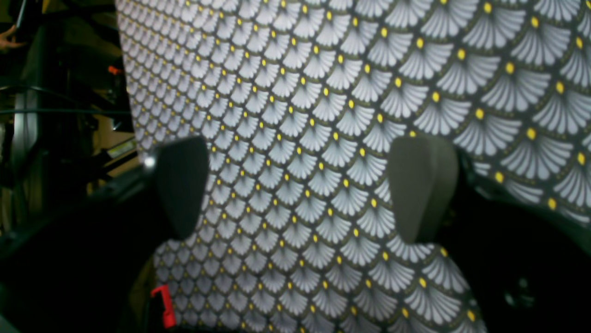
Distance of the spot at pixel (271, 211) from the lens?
0.250 meters.

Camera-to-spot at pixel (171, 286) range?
0.354 meters.

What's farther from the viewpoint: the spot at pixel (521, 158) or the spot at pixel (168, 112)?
The spot at pixel (168, 112).

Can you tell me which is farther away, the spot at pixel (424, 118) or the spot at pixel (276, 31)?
The spot at pixel (276, 31).

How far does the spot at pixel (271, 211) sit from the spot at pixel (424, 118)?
0.158 meters.

